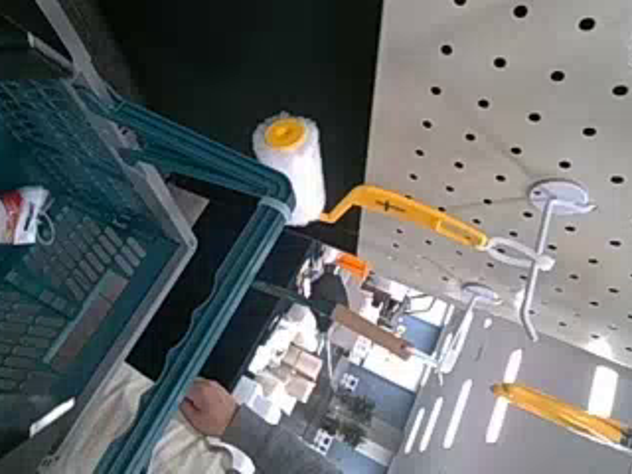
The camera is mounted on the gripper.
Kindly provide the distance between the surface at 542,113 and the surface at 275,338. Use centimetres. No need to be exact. They're about 119 cm apart.
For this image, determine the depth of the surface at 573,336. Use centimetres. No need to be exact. 44 cm, roughly.
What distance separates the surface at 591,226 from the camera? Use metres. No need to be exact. Maybe 0.31 m.
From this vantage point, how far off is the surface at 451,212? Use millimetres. Approximately 363 mm.
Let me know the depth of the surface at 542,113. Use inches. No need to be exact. Approximately 10 in.
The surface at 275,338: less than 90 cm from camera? no
